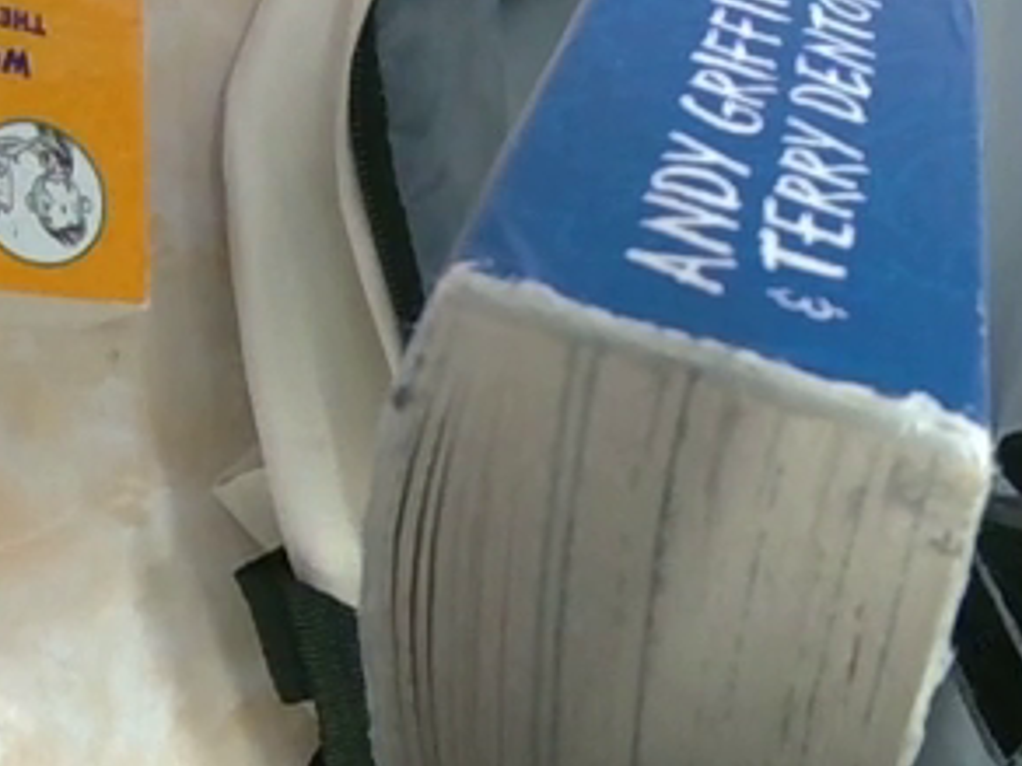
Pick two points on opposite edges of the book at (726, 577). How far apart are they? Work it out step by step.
Physical size ≈ 2.8 cm
Opposite edges: (365, 577), (964, 577)
Size in the image = 964 − 365 = 599 px
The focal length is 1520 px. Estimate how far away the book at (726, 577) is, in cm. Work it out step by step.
Depth = focal length × physical size ÷ size in the image = 1520 × 2.8 ÷ 599 = 7.1 cm
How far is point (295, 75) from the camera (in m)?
0.282
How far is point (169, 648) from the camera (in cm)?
28.4
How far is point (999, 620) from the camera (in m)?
0.347
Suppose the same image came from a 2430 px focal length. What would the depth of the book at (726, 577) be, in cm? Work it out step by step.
Depth = focal length × physical size ÷ size in the image = 2430 × 2.8 ÷ 599 = 11.4 cm
